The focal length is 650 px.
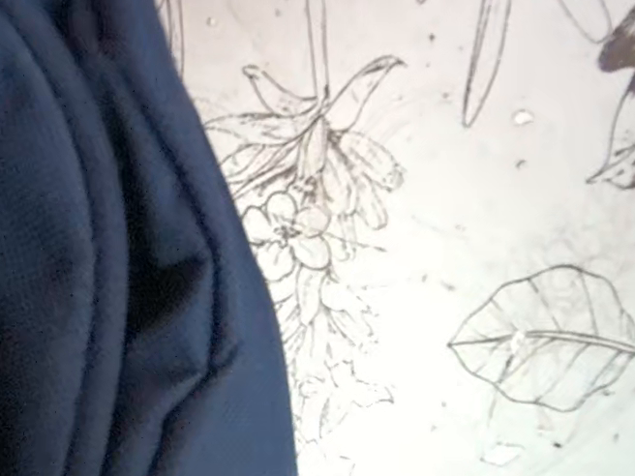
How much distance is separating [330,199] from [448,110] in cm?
3.5

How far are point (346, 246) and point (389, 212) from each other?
0.042ft

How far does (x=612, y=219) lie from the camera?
0.645 ft

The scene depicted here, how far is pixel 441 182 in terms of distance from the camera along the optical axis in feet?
0.587

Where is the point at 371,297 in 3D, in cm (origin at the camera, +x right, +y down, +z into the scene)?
(1.1, 1.4, 17.1)

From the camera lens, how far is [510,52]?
0.186 metres

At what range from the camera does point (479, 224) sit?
0.600 feet

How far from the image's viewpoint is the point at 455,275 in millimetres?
180

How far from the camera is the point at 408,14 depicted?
17.6 centimetres

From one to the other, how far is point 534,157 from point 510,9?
0.033 metres

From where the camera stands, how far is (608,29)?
7.74 inches

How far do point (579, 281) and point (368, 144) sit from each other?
0.201 feet

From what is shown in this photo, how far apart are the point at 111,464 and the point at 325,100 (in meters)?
0.100

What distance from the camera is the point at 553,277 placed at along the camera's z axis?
7.50 inches

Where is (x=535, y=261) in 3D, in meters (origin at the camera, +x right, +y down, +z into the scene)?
(0.048, 0.006, 0.189)

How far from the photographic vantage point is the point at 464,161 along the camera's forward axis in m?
0.181

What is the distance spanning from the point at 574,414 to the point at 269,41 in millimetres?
114

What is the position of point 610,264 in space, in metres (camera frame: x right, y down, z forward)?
(0.065, 0.007, 0.196)
